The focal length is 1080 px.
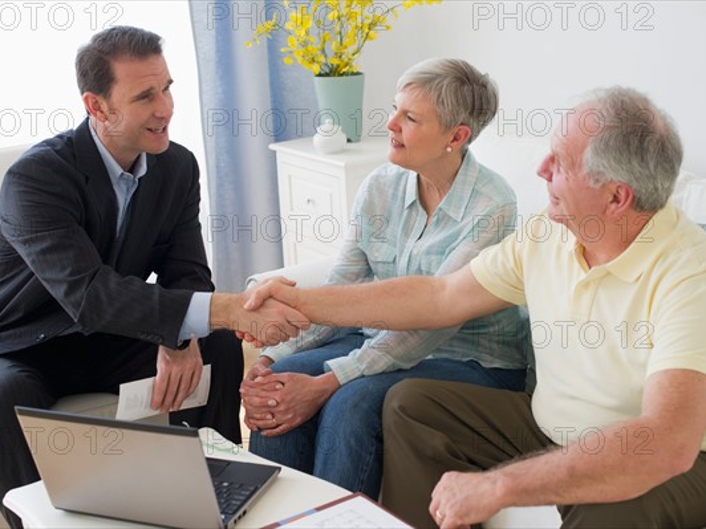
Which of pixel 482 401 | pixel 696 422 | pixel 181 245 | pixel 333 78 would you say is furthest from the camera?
pixel 333 78

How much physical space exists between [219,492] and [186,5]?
236cm

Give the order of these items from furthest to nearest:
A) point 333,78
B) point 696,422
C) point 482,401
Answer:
1. point 333,78
2. point 482,401
3. point 696,422

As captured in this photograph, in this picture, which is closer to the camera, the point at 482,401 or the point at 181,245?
the point at 482,401

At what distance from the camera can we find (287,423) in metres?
2.32

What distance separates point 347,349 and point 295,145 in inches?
55.8

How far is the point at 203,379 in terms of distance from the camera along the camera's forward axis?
2548mm

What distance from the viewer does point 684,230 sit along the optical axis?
76.1 inches

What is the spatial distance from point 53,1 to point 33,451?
84.5 inches

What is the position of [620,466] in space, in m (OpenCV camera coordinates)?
(0.42, 0.32, 1.71)

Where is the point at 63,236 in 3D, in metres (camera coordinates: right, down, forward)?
(-0.66, -0.06, 2.43)

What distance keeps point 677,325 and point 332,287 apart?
2.92ft

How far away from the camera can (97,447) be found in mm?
1733

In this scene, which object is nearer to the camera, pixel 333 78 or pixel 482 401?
pixel 482 401

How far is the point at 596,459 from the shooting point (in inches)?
67.7

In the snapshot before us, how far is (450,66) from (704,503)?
43.5 inches

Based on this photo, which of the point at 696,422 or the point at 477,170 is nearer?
the point at 696,422

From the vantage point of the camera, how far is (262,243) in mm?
4093

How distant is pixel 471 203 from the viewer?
2.43 meters

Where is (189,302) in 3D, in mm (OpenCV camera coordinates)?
(-367, 86, 2407)

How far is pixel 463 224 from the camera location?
2.41 m

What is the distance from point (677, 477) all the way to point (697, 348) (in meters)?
0.23

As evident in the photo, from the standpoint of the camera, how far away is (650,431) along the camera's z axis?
67.6 inches
